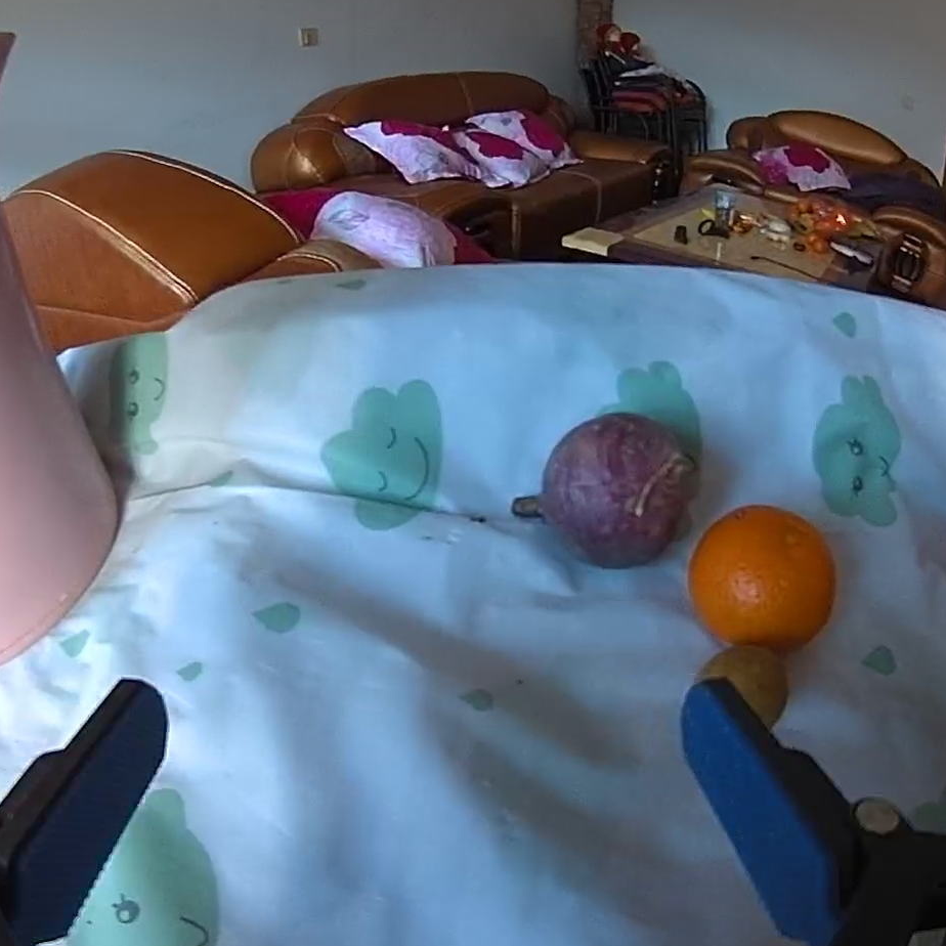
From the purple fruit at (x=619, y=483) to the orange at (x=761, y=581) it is 5.0 centimeters.
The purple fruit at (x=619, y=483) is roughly 4.6 centimeters across.
